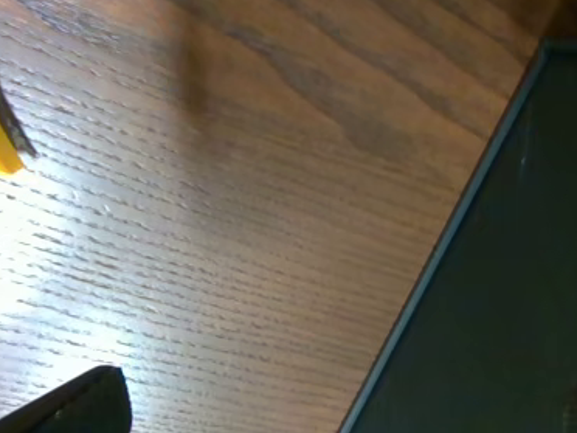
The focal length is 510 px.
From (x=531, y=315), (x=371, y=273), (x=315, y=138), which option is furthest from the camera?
(x=371, y=273)

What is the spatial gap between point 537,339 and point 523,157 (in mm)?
55

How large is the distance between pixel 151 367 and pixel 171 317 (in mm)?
20

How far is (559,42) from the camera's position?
0.479ft

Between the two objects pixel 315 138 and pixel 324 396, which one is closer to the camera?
pixel 315 138

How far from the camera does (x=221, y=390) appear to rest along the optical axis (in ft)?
0.589

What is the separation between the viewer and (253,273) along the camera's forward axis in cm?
16.4

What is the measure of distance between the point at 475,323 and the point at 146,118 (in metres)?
0.112

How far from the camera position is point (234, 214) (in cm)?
15.6

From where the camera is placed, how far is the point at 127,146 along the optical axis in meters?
0.143

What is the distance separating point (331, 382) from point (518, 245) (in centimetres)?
8.8

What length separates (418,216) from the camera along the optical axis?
6.57 inches

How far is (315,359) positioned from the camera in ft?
0.597

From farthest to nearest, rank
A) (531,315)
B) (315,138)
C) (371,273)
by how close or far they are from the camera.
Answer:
(371,273) > (315,138) > (531,315)

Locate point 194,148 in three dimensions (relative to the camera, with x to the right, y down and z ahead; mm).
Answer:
(-26, -19, 146)

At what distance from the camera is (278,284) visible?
167mm

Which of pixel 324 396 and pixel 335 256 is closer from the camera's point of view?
pixel 335 256

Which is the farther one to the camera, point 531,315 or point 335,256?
point 335,256

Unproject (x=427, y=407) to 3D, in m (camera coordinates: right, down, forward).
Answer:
(0.045, 0.061, 0.157)

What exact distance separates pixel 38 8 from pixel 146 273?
7.6cm

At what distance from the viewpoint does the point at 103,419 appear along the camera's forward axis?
9.2 cm

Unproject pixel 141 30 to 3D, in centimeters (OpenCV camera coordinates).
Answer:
(-3.7, -4.7, 13.3)
